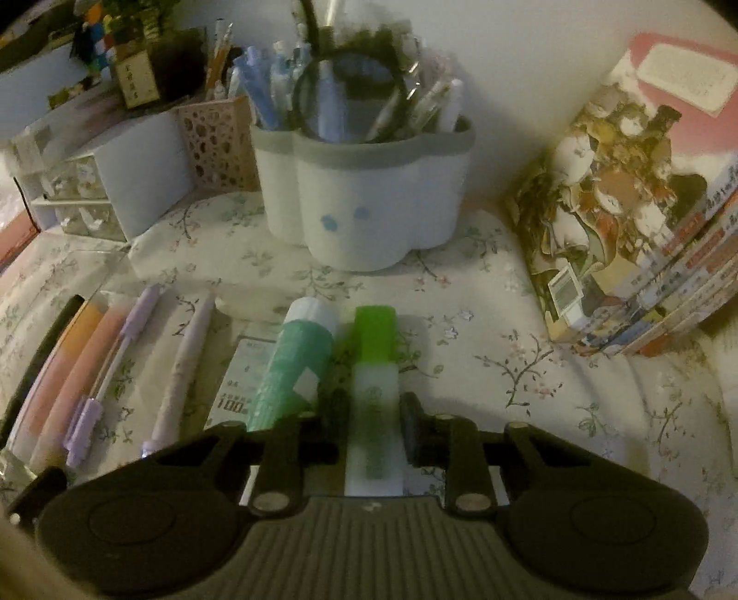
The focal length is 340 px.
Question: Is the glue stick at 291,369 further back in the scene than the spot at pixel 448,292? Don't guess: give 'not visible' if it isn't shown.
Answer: No.

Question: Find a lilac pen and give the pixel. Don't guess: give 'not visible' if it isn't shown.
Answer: 185,369

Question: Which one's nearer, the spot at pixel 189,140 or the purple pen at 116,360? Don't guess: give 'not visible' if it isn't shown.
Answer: The purple pen at 116,360.

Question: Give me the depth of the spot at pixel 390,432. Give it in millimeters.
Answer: 128 millimeters.

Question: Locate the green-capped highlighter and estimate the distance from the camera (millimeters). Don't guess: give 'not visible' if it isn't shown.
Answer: 374,369, 152 millimeters

